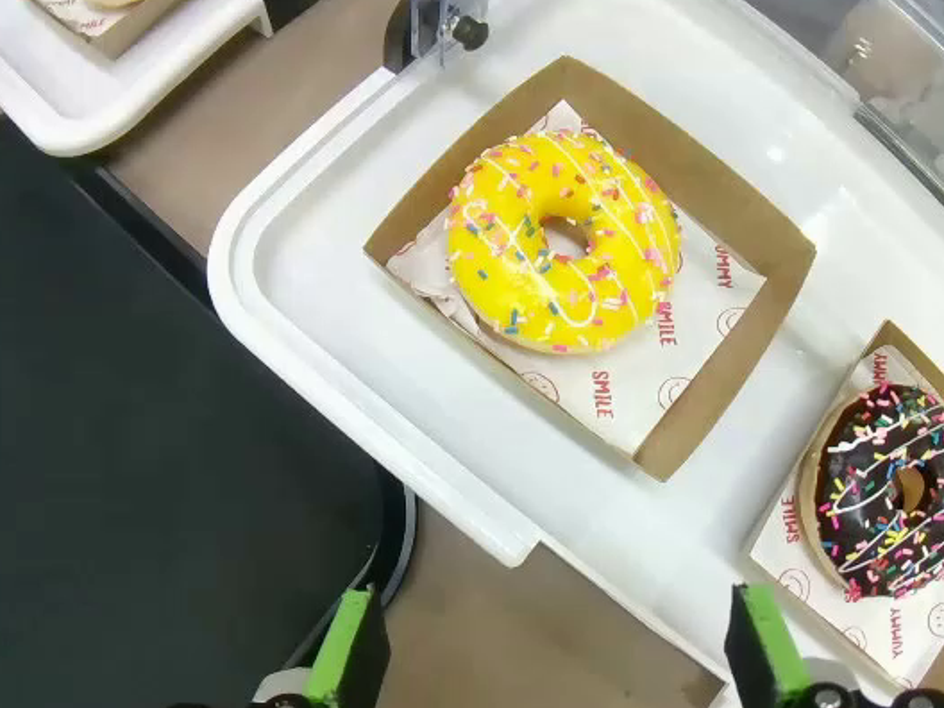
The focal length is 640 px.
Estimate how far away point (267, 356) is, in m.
0.226
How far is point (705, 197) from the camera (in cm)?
26.7
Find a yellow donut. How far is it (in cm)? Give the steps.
Position in the image: (553, 303)
Opposite edges: (478, 160), (641, 323)
Size in the image = sqrt((641 - 478)^2 + (323 - 160)^2) = 231 px
Physical size ≈ 8.9 cm
Depth = focal length * physical size / size in the image = 640 * 8.9 / 231 = 24.7 cm
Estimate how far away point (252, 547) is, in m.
0.237
